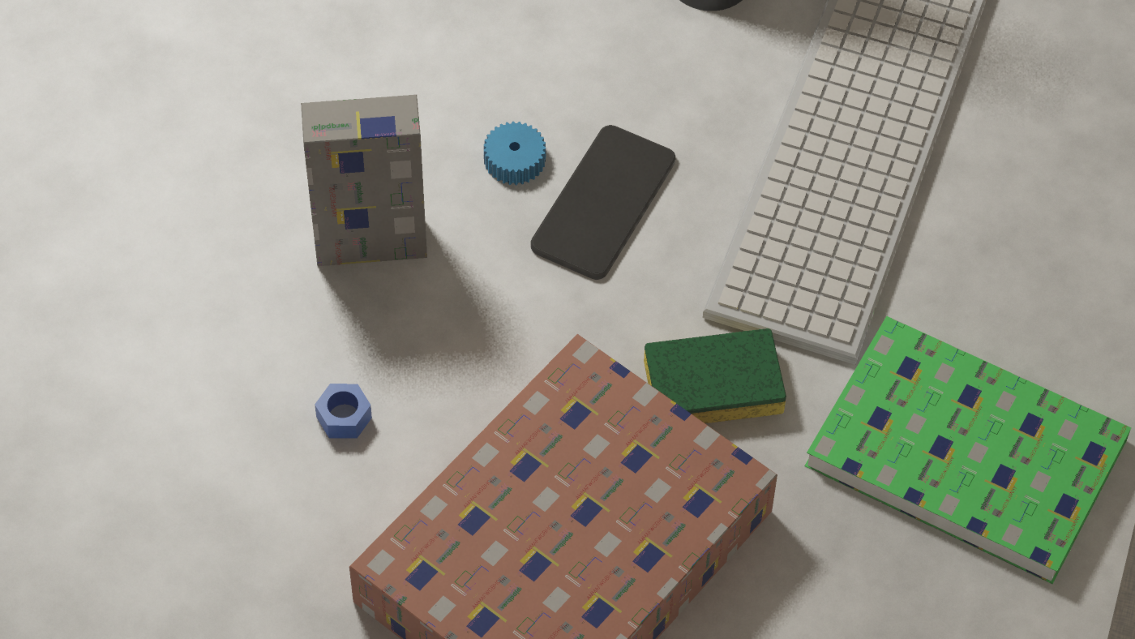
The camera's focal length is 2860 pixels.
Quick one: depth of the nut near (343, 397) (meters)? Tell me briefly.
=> It's about 2.28 meters away.
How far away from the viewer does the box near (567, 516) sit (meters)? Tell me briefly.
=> Roughly 2.17 meters.
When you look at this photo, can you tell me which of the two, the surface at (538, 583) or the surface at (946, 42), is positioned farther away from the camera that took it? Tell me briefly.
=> The surface at (946, 42) is further away.
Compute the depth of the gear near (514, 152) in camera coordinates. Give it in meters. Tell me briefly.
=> Approximately 2.40 meters.
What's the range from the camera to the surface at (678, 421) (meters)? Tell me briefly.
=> Roughly 2.21 meters.
